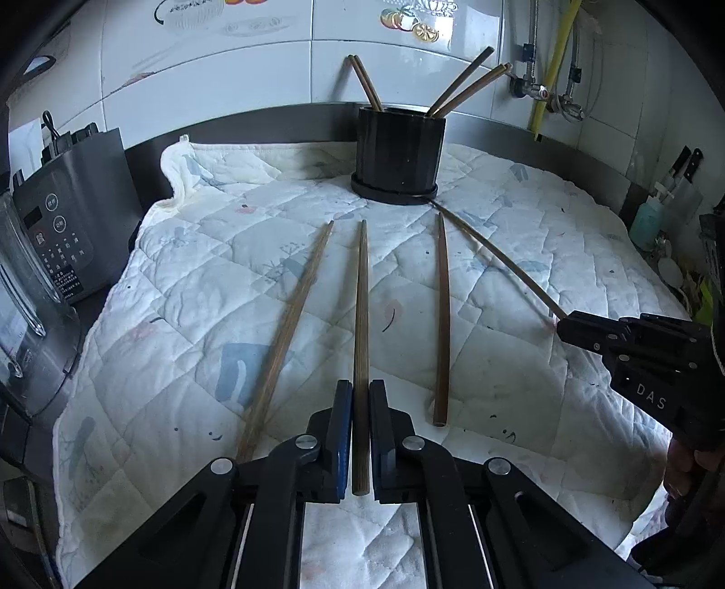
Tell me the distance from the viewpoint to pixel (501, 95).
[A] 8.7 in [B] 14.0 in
[B] 14.0 in
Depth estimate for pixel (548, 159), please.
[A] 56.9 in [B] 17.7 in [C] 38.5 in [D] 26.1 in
[B] 17.7 in
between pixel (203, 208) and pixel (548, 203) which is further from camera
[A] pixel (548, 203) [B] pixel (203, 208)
[A] pixel (548, 203)
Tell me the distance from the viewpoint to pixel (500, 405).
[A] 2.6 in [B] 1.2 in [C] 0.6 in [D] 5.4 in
[D] 5.4 in
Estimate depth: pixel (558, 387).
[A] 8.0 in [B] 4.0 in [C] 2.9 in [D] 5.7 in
[D] 5.7 in
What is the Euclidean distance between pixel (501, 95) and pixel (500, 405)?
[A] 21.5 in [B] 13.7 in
[A] 21.5 in
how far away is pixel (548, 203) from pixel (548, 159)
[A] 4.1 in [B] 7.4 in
[B] 7.4 in
